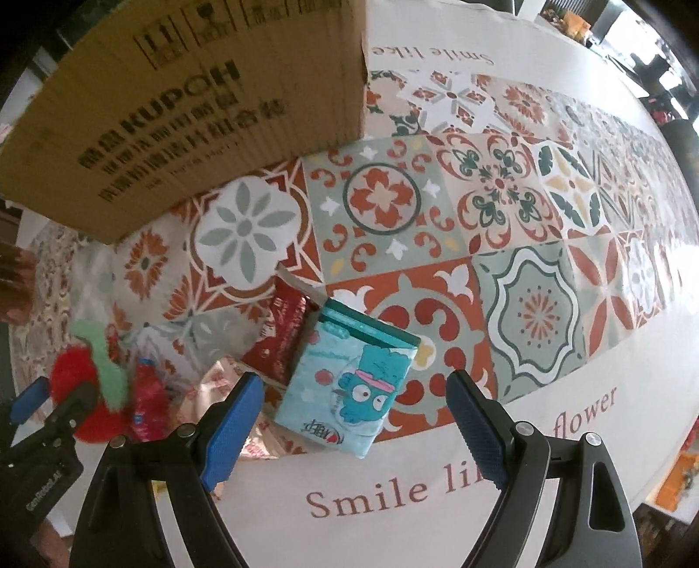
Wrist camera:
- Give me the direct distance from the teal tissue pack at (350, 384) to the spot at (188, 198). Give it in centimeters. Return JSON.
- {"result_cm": 16.9}
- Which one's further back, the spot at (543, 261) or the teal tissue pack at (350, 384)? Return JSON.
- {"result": "spot at (543, 261)"}
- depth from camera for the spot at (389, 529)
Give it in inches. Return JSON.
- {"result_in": 5.5}
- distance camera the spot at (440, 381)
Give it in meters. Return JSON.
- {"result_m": 0.150}
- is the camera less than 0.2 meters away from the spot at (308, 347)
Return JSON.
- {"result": true}
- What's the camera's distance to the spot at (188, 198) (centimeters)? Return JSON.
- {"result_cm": 16.0}
